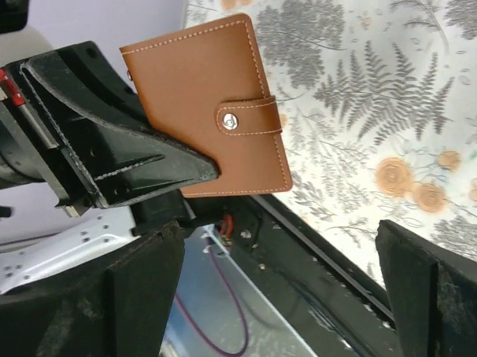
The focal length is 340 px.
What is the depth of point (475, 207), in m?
0.290
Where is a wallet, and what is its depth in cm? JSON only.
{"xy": [196, 71], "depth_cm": 18.9}
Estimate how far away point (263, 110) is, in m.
0.189
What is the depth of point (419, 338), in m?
0.106
